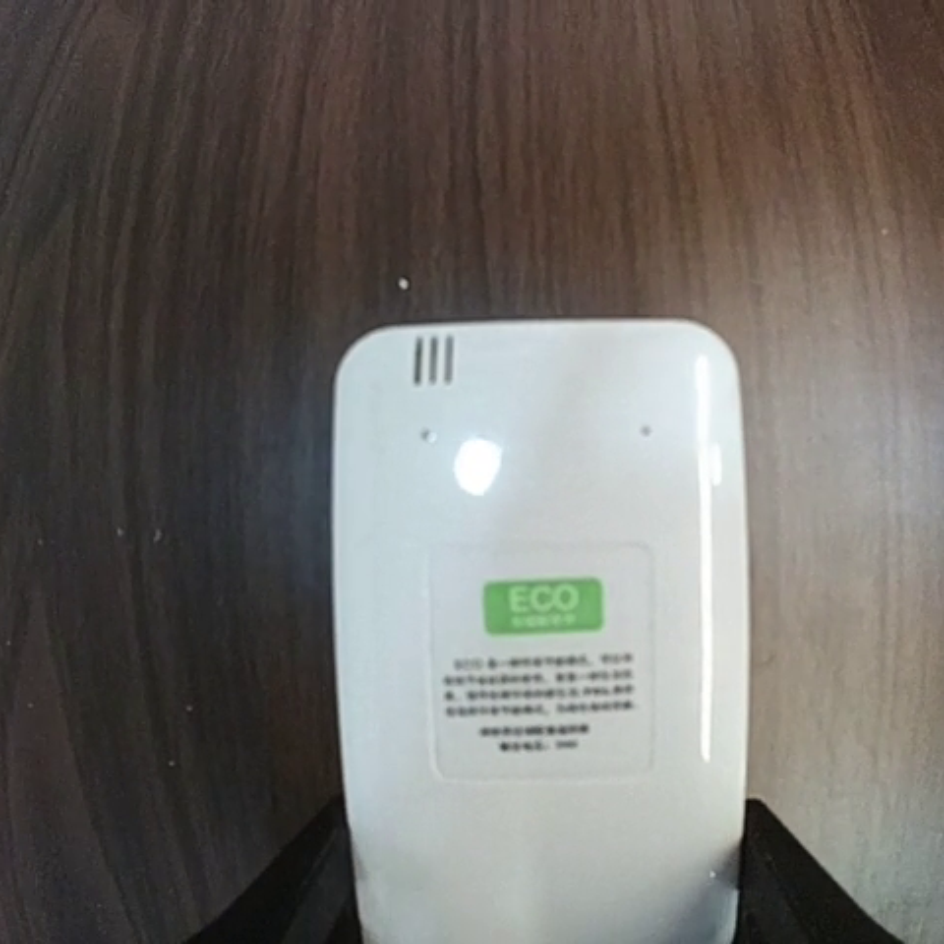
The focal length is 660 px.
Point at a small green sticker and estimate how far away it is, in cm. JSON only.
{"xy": [565, 604], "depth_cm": 7.7}
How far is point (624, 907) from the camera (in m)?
0.07
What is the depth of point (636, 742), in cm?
7.5
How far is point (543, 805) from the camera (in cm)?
7.4
